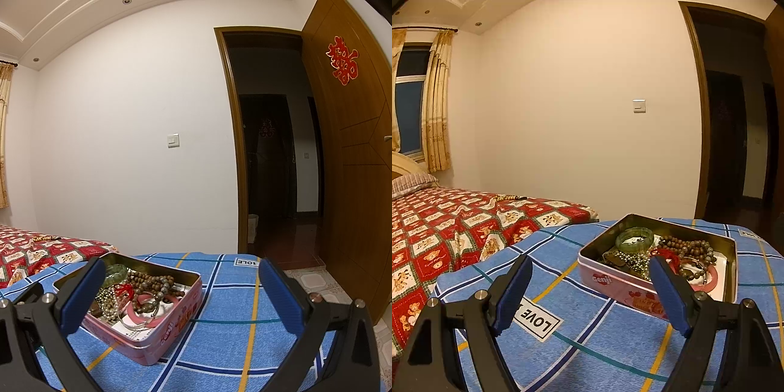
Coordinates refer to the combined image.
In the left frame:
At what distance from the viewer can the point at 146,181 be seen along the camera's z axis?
136.1 cm

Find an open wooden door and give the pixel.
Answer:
(367,181)

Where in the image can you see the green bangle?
[116, 273]

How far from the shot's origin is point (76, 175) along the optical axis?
57.97 inches

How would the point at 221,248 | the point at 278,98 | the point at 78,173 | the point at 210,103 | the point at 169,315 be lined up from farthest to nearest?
the point at 278,98 → the point at 78,173 → the point at 221,248 → the point at 210,103 → the point at 169,315

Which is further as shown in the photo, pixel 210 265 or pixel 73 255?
pixel 73 255

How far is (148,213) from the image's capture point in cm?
139.4

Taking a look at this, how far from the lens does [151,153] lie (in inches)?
52.17

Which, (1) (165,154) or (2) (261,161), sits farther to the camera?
(2) (261,161)

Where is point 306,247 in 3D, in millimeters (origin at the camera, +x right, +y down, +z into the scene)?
(1255, 545, 1742)

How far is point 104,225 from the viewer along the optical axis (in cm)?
148.3

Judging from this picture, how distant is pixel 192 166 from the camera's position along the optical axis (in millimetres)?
1291

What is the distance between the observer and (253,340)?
0.15 metres

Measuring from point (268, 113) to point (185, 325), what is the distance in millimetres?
2970

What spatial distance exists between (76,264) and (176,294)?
0.821 ft

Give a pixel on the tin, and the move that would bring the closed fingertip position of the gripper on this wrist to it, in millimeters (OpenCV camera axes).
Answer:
(155, 344), offset (-27, 104, 11)

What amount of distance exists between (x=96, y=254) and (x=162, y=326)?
16.98 inches

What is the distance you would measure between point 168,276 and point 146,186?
45.91 inches

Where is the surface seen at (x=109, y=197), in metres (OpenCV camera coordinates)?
(-0.727, 0.013, 1.436)

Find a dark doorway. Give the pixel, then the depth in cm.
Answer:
(270,166), 260.7 cm

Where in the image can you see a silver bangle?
(137, 324)

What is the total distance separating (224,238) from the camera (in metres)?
1.32
